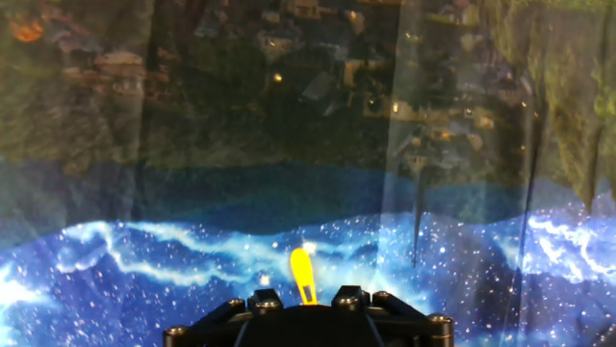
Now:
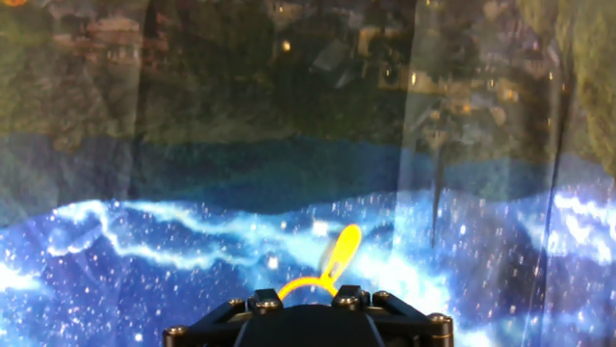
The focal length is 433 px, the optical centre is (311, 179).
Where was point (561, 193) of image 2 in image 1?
[535, 216]
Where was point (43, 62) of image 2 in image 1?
[54, 93]
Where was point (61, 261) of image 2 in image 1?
[68, 278]
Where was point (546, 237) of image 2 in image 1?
[520, 258]
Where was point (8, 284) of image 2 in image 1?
[19, 298]
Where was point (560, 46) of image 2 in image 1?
[532, 76]
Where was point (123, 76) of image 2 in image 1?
[127, 106]
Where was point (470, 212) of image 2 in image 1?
[449, 234]
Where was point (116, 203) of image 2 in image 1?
[120, 224]
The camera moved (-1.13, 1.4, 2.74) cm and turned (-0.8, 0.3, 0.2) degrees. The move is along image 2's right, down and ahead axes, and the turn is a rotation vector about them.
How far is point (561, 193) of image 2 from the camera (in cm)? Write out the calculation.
Same point in image 1: (535, 216)
Lens distortion: small
Corrected for the turn = (535, 216) rotated by (0.8, -0.3, -0.2) degrees = (532, 209)
Shift in x = 532 - 561 = -29 px
Pixels from centre = 532 - 311 = 221 px
Depth = (focal length * move right - pixels from centre * move ahead) / shift = (433 * (-1.13) - 221 * 2.74) / (-29) = (-489.29 - 605.54) / (-29) = -1094.83 / (-29) = 37.8 cm
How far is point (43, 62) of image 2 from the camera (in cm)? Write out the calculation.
Same point in image 1: (54, 93)
Lens distortion: small
Corrected for the turn = (54, 93) rotated by (0.8, -0.3, -0.2) degrees = (50, 87)
Shift in y = 87 - 62 = 25 px
Pixels from centre = 87 - 179 = -92 px
Depth = (focal length * move down - pixels from centre * move ahead) / shift = (433 * 1.4 - (-92) * 2.74) / 25 = (606.2 - (-252.08)) / 25 = 858.28 / 25 = 34.3 cm
